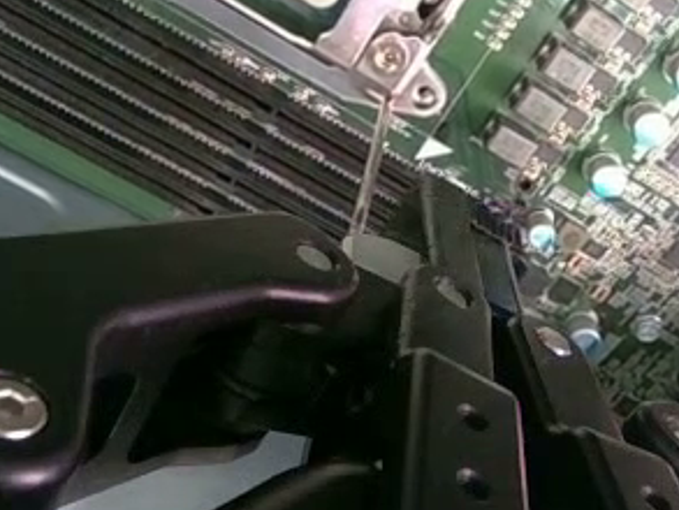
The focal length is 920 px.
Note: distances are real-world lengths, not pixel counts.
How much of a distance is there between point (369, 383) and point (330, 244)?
0.060 ft

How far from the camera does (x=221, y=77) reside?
0.677 feet

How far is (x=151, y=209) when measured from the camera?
22.5cm

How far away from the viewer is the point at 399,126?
8.33 inches

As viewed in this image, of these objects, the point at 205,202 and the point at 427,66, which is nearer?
the point at 427,66

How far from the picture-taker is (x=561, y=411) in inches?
4.22

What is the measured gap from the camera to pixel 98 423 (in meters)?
0.091

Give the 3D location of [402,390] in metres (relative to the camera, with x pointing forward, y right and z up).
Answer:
(0.095, 0.007, -0.014)

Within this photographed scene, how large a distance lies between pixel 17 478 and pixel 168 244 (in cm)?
3.7

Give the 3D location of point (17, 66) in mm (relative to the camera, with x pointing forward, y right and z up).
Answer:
(208, -71, 42)

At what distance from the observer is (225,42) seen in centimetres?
20.3

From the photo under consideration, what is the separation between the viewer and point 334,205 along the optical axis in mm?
220

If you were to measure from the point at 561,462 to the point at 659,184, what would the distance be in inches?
5.12

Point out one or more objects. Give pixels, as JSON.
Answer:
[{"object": "thin wire lever", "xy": [371, 175]}]

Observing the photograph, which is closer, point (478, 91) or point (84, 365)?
point (84, 365)

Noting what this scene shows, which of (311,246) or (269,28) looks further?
(269,28)

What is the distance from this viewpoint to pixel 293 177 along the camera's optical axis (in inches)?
8.55

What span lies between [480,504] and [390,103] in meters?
0.137
